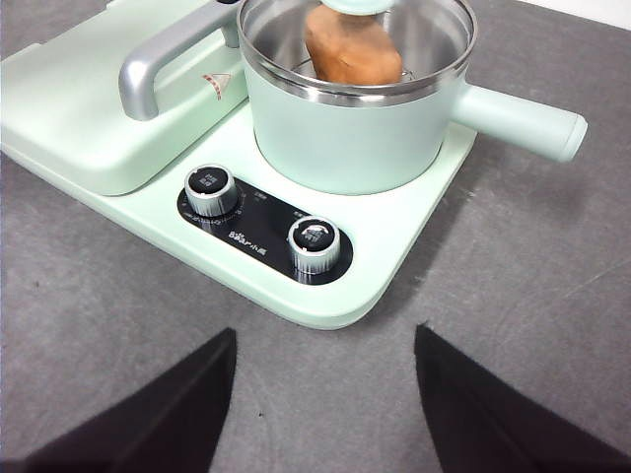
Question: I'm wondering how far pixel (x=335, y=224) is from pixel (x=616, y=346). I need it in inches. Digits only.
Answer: 8.7

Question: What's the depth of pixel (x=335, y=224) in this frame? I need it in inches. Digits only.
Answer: 12.3

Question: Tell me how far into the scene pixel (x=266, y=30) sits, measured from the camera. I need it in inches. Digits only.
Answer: 12.7

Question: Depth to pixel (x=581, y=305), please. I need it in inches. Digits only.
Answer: 13.3

